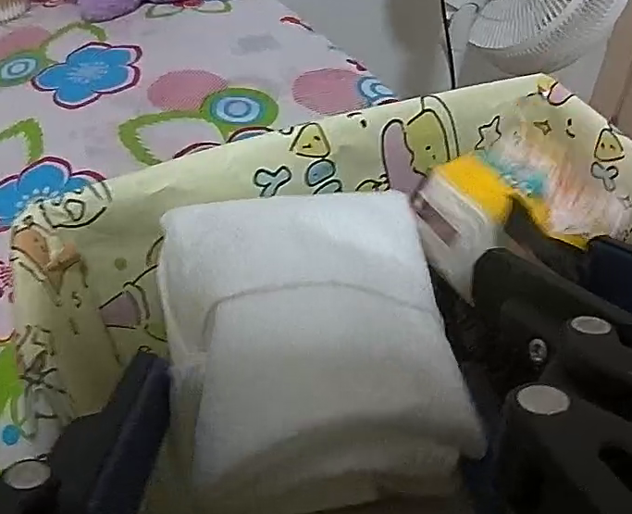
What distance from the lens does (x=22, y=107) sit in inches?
13.53

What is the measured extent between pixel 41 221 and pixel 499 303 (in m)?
0.114

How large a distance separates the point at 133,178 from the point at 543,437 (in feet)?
0.402

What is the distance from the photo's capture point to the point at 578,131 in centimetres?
18.8

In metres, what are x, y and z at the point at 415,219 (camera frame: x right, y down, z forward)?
(0.024, -0.009, 0.138)

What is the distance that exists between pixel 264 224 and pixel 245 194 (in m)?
0.040

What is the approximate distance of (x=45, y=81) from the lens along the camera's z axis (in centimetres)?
36.7

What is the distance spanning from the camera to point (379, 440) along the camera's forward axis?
97 mm

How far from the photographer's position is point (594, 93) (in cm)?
114.6

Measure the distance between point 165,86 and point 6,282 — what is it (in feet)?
0.587

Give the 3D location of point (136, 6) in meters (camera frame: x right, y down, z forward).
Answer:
(-0.156, -0.217, 0.444)

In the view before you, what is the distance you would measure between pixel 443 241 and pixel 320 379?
0.177 feet

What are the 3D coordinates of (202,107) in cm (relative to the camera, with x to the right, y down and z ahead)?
(-7.1, -9.3, 34.4)

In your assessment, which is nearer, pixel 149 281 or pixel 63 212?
pixel 63 212

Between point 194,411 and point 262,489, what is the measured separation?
1.9cm

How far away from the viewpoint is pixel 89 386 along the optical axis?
0.135 m

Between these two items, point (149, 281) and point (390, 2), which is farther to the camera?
point (390, 2)

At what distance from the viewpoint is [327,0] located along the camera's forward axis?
2.347 feet

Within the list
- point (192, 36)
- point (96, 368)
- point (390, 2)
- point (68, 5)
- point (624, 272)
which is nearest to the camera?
point (624, 272)

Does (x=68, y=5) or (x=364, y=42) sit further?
(x=364, y=42)

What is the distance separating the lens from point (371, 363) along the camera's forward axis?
10.2 centimetres

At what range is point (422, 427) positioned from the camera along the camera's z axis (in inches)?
3.82

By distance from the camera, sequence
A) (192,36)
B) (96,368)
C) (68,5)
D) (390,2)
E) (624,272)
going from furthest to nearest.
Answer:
(390,2)
(68,5)
(192,36)
(96,368)
(624,272)
